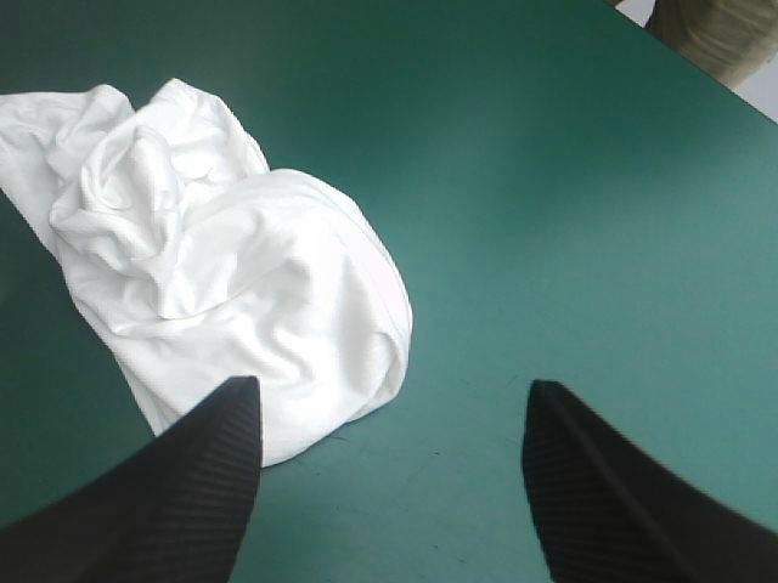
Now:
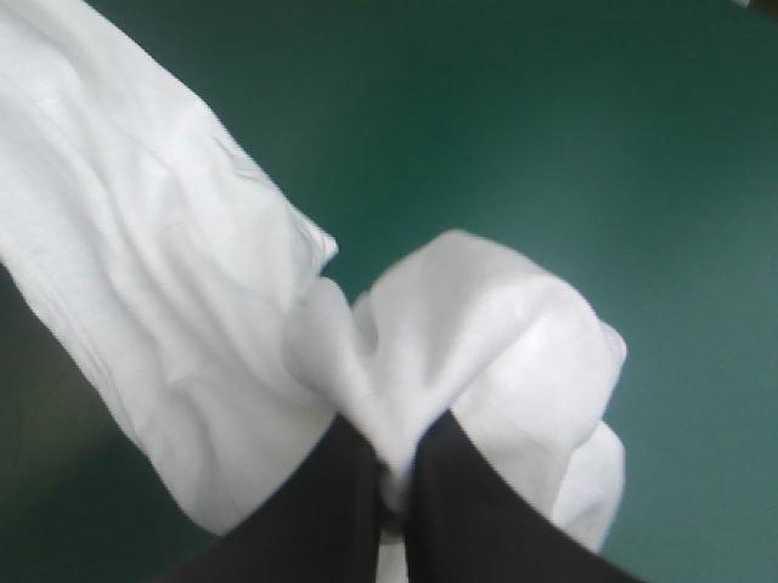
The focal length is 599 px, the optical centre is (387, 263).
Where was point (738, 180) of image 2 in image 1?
[638, 150]
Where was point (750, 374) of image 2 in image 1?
[635, 291]
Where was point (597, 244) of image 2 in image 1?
[535, 187]
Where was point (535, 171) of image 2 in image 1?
[492, 125]
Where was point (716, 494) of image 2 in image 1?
[605, 373]
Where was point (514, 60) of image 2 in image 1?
[480, 32]
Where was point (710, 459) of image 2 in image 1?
[603, 349]
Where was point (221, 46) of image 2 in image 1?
out of view
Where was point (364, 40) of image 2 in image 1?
out of view
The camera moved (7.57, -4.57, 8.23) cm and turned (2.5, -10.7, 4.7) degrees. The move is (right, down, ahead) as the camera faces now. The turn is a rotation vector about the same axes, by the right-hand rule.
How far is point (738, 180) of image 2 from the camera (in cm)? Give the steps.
In image 1: (638, 150)
Lens distortion: small
With the camera's turn undone = (638, 150) rotated by (-2.5, 10.7, -4.7) degrees = (769, 140)
Shift in y = 140 − 180 = -40 px
Pixels from centre = 140 − 263 = -123 px
Depth = (focal length × move down − pixels from centre × move ahead) / shift = (599 × (-4.57) − (-123) × 8.23) / (-40) = (-2737.43 − (-1012.29)) / (-40) = -1725.14 / (-40) = 43.1 cm
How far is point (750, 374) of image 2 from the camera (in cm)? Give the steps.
In image 1: (635, 291)
Lens distortion: small
With the camera's turn undone = (635, 291) rotated by (-2.5, 10.7, -4.7) degrees = (782, 294)
Shift in y = 294 − 374 = -80 px
Pixels from centre = 294 − 263 = 31 px
Depth = (focal length × move down − pixels from centre × move ahead) / shift = (599 × (-4.57) − 31 × 8.23) / (-80) = (-2737.43 − 255.13) / (-80) = -2992.56 / (-80) = 37.4 cm
